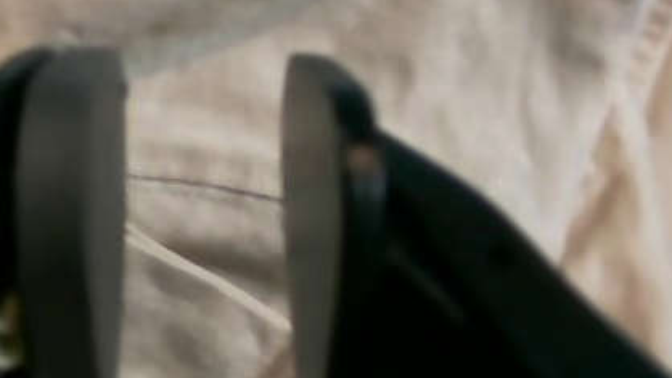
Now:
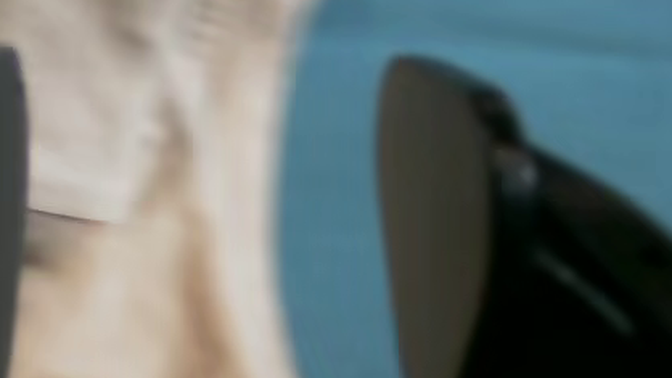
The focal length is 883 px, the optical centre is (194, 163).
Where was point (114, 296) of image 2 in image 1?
hidden
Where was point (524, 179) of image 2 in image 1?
on the gripper
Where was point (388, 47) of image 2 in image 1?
out of view
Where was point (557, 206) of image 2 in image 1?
on the gripper
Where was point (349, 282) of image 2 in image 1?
out of view
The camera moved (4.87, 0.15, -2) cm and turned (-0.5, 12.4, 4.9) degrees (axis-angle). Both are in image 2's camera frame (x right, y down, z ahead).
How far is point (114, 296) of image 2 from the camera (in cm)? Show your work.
Same point in image 1: hidden, so can't triangulate
Depth by eye ≈ 20.8 cm
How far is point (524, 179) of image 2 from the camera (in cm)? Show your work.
Same point in image 1: it moves with the camera, so can't triangulate
Depth by eye ≈ 7.8 cm
